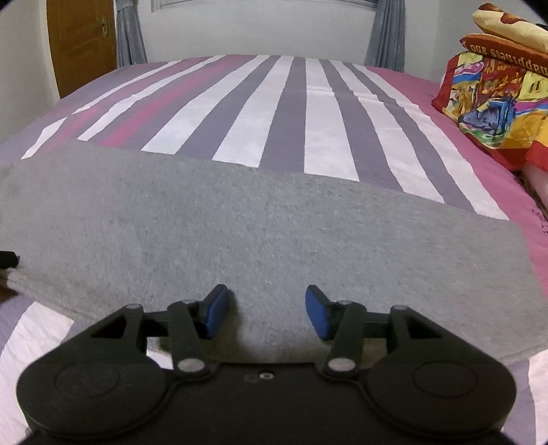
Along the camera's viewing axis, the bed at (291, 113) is 35.9 cm out.
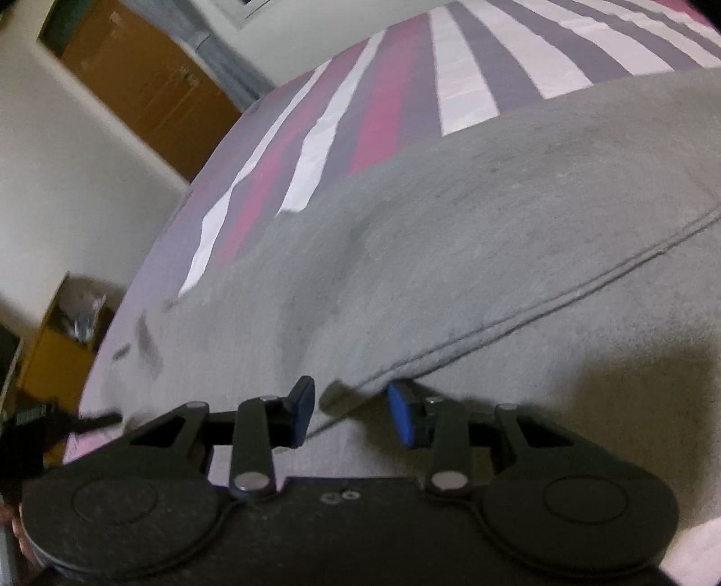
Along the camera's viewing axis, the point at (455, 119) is 27.6 cm out.
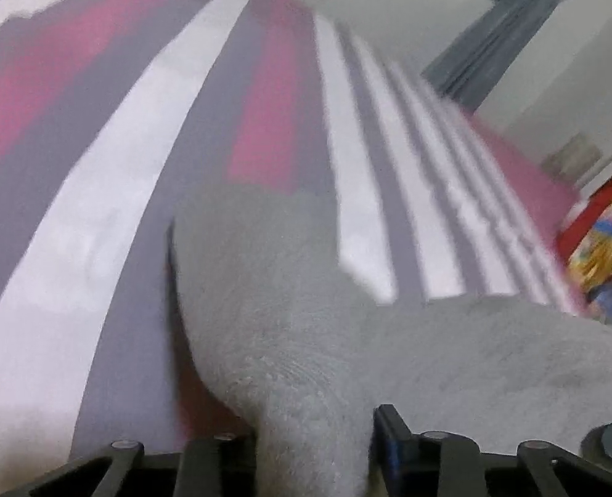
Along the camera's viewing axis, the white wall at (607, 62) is 158.3 cm out.
